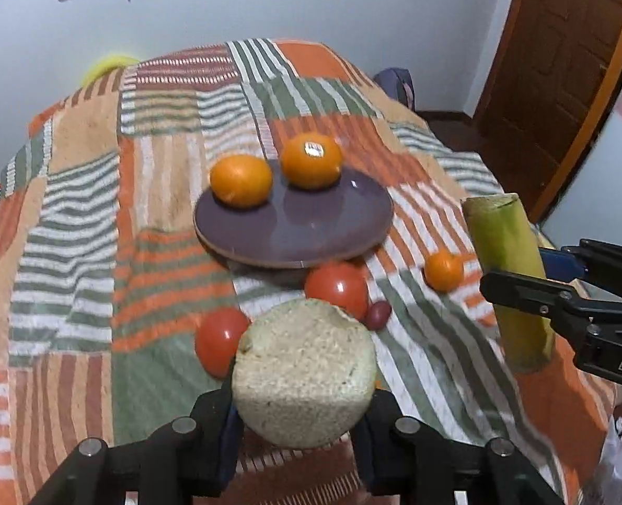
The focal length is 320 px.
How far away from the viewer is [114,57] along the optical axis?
2.845ft

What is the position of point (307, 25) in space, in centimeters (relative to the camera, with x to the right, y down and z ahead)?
(-0.3, -99.6, 114.8)

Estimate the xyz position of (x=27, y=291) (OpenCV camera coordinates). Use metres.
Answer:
(-0.263, 0.028, 0.211)

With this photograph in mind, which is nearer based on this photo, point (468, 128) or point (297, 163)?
point (297, 163)

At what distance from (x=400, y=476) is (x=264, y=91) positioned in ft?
1.699

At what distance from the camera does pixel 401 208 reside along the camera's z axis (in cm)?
33.2

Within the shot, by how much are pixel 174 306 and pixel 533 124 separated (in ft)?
6.875

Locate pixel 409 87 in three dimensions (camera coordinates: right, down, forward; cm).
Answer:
(46.4, -78.6, 133.0)

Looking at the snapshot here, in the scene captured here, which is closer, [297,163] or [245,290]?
[245,290]

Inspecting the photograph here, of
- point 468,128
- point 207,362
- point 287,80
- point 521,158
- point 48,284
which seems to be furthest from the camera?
point 468,128

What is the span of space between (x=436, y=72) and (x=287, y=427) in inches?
82.24

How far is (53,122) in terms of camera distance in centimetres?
34.8

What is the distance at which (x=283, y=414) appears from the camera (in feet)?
0.243

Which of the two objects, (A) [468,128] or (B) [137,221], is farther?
(A) [468,128]

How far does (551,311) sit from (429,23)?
185.1cm

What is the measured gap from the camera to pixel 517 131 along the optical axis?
1616mm

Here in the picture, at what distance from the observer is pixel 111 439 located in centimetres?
15.2

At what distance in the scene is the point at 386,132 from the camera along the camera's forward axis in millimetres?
479

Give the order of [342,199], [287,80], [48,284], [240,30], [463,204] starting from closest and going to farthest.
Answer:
[463,204]
[48,284]
[342,199]
[287,80]
[240,30]

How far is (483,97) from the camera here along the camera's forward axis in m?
1.777

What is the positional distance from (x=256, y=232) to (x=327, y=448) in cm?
19.6

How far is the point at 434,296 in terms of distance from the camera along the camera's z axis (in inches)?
10.49

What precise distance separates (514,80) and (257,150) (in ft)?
6.527
